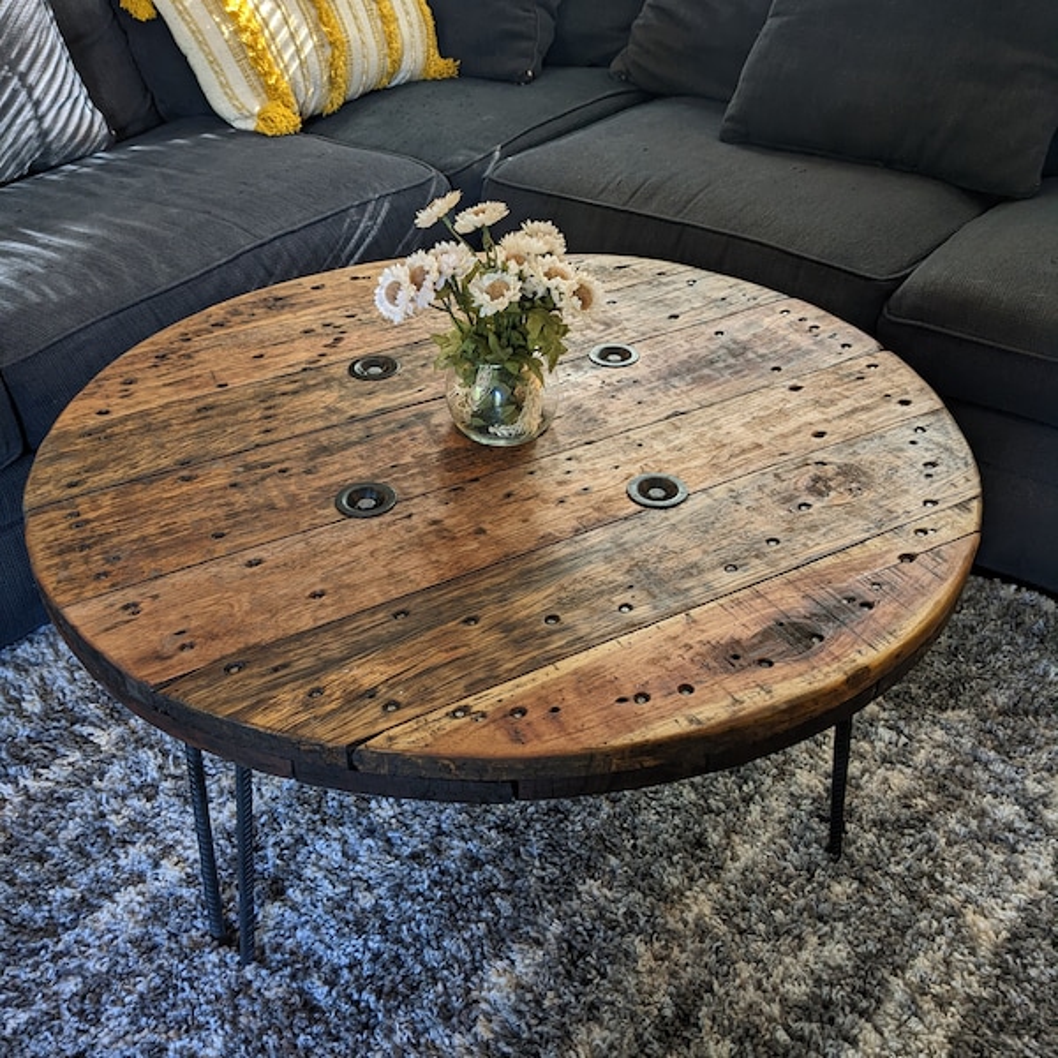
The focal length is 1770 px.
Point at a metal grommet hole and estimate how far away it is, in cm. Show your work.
Pixel: (656, 491)
Endpoints: (628, 489), (686, 492)
Apparent size = √((686 - 628)² + (492 - 489)²) = 58 px
True size ≈ 5.6 cm
Depth = focal length · true size / apparent size = 1770 · 5.6 / 58 = 170.9 cm
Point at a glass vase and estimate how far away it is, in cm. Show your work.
Pixel: (501, 404)
Endpoints: (448, 399), (554, 409)
Apparent size = √((554 - 448)² + (409 - 399)²) = 106 px
True size ≈ 10.6 cm
Depth = focal length · true size / apparent size = 1770 · 10.6 / 106 = 177.0 cm
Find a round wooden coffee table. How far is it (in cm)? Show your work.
Pixel: (505, 561)
Endpoints: (32, 561), (977, 526)
Apparent size = √((977 - 32)² + (561 - 526)²) = 946 px
True size ≈ 87.0 cm
Depth = focal length · true size / apparent size = 1770 · 87.0 / 946 = 162.8 cm
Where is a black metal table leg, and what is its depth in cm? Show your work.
Pixel: (205, 841)
Endpoints: (193, 746), (219, 938)
Apparent size = √((219 - 193)² + (938 - 746)²) = 194 px
True size ≈ 19.1 cm
Depth = focal length · true size / apparent size = 1770 · 19.1 / 194 = 174.3 cm
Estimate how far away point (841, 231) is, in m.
2.33
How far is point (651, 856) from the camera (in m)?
1.89
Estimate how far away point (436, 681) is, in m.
1.48
